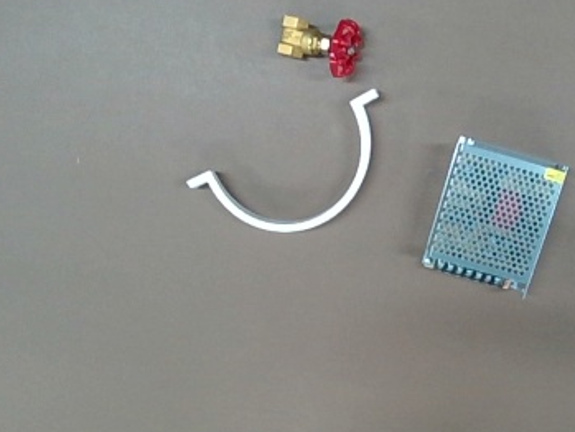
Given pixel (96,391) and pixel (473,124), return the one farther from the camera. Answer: pixel (96,391)
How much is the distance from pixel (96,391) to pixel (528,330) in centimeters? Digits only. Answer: 45.5
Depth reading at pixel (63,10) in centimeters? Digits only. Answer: 64.6
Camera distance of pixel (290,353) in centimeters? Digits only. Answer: 65.8
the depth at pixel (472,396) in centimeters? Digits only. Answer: 63.1
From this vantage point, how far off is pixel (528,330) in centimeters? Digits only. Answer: 61.2
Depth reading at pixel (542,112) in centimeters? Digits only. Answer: 58.0
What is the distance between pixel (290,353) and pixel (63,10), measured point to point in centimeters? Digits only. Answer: 39.6
